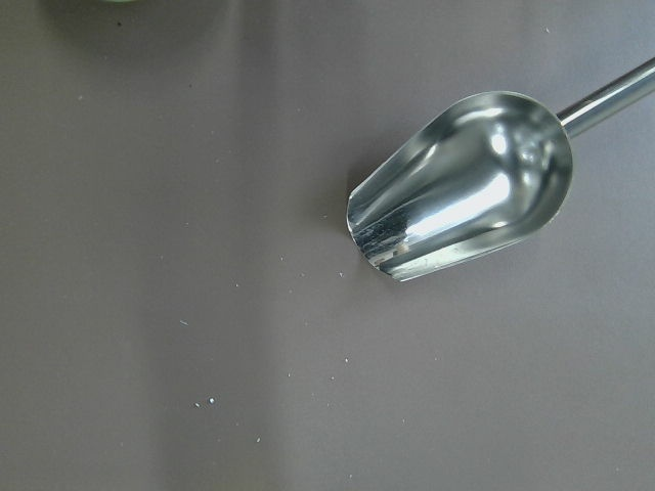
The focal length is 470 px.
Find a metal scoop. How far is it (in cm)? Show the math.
Pixel: (461, 183)
Edges: (463, 98), (554, 216)
Span in the image = √((554 − 463)² + (216 − 98)²) = 149 px
Real span ≈ 9.5 cm
Distance = focal length × real span ÷ span in the image = 470 × 9.5 ÷ 149 = 30.0 cm
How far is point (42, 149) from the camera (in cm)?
33.5
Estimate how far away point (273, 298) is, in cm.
34.1
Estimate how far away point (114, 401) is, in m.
0.345
